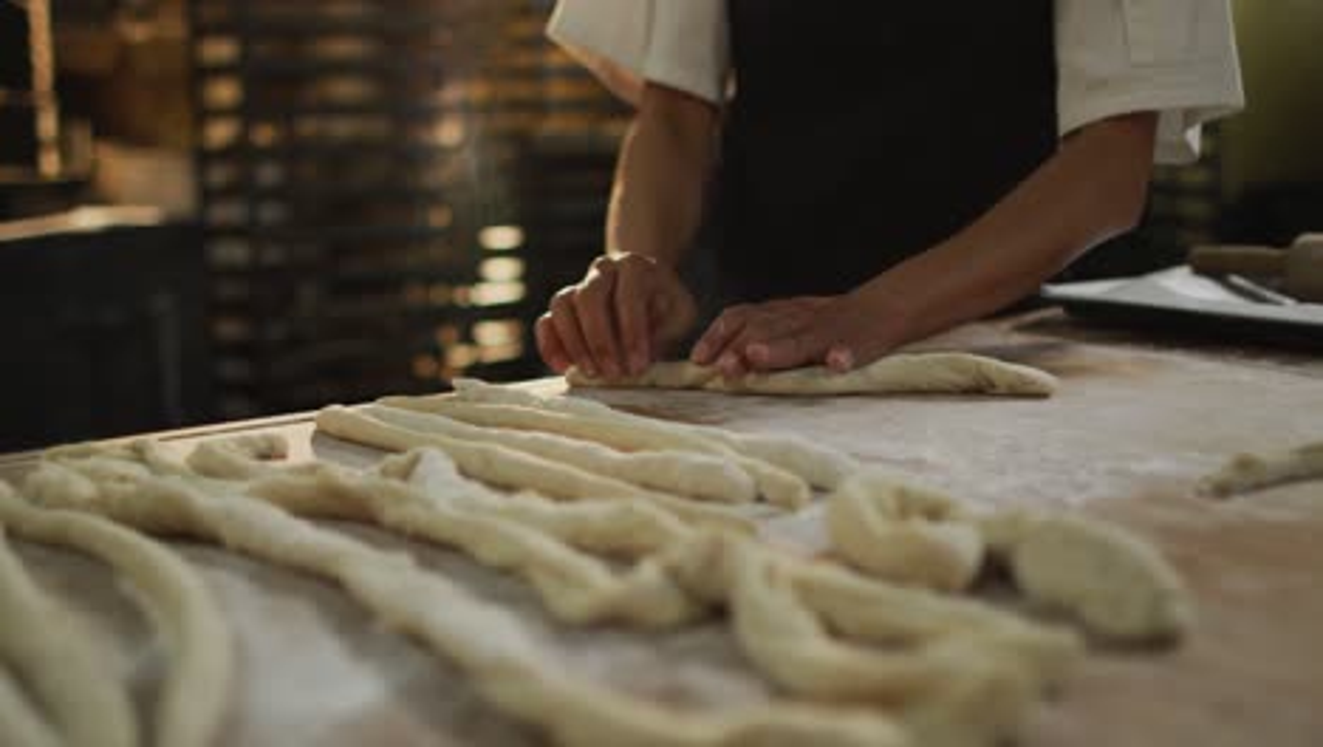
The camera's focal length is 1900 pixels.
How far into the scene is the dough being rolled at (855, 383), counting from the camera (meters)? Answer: 1.498m or so.
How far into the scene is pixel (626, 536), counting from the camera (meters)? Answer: 1.104m or so.
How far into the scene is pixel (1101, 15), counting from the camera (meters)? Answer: 1.702m or so.
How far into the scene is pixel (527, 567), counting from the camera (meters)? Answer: 1.084m or so.
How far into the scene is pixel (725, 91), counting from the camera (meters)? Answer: 2.024m or so.
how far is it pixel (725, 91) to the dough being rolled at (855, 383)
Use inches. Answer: I'd say 24.2in.
